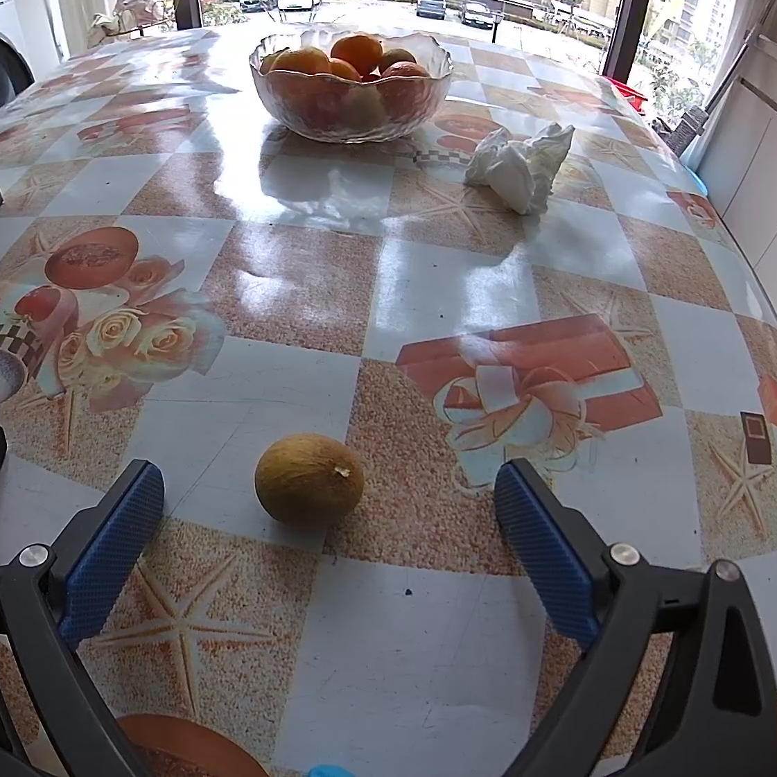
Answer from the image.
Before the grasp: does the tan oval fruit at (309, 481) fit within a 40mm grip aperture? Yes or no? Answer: yes
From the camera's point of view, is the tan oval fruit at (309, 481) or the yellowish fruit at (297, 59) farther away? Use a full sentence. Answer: Between the yellowish fruit at (297, 59) and the tan oval fruit at (309, 481), the more distant from the lens is the yellowish fruit.
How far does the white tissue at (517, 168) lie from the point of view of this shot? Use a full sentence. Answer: From the lens, the white tissue at (517, 168) is about 6.5in away.
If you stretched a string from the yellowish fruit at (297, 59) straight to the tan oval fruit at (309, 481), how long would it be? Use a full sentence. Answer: As the crow flies, the yellowish fruit at (297, 59) to the tan oval fruit at (309, 481) is 8.3in.
